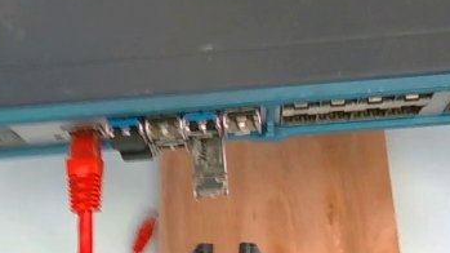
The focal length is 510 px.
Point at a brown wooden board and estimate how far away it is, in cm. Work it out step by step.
Position in the image: (311, 198)
Edges: (159, 220), (393, 205)
Size in the image = √((393 − 159)² + (220 − 205)²) = 234 px
Real size ≈ 21.9 cm
Depth = focal length × real size ÷ size in the image = 510 × 21.9 ÷ 234 = 47.7 cm
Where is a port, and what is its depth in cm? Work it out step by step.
Position in the image: (377, 107)
Edges: (281, 115), (427, 103)
Size in the image = √((427 − 281)² + (115 − 103)²) = 146 px
Real size ≈ 5.8 cm
Depth = focal length × real size ÷ size in the image = 510 × 5.8 ÷ 146 = 20.3 cm
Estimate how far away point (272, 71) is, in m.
0.182
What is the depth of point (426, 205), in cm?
47.2
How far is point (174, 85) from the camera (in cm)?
18.3
